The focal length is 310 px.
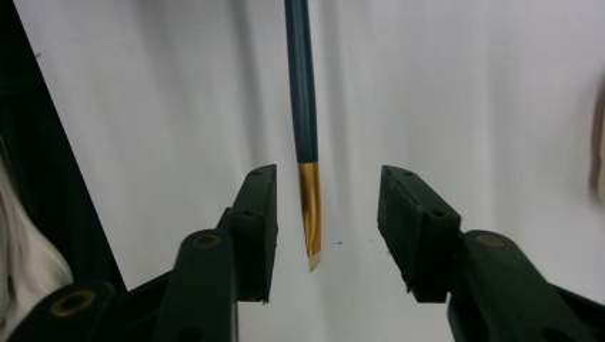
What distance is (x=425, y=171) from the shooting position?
161 millimetres

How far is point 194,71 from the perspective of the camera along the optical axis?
14.5cm

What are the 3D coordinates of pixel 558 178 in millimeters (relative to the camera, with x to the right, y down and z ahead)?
(138, 4, 165)

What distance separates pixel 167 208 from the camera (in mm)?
161

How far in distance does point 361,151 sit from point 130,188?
4.69 inches

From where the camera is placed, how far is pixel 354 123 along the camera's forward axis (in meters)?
0.154

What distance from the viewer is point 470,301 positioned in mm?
64

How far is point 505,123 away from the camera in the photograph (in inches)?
6.16

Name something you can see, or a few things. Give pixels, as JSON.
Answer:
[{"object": "gold ferrule", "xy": [310, 204]}]

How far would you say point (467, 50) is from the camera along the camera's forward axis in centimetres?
14.7

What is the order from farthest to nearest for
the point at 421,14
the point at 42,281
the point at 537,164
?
the point at 42,281, the point at 537,164, the point at 421,14

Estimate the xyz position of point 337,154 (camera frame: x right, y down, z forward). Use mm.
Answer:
(18, -8, 157)

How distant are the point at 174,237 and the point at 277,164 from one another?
0.068m

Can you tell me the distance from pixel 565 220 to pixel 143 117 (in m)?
0.231

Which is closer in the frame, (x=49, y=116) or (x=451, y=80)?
(x=451, y=80)

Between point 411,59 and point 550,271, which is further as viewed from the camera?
point 550,271

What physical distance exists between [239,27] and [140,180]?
8.9 centimetres

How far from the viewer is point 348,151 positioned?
0.157 meters
